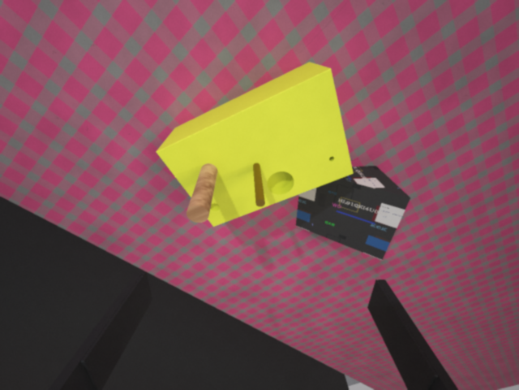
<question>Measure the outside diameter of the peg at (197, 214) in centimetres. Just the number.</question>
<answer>1.3</answer>
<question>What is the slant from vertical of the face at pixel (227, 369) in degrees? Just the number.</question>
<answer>0</answer>
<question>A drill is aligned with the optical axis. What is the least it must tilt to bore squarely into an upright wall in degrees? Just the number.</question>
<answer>55</answer>
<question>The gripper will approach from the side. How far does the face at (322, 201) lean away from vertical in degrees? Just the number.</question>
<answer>53</answer>
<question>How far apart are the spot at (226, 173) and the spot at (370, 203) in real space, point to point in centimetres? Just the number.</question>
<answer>14.6</answer>
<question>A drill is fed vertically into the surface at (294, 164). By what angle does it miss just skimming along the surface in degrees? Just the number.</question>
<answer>90</answer>
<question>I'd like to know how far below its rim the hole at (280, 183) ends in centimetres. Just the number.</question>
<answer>1.0</answer>
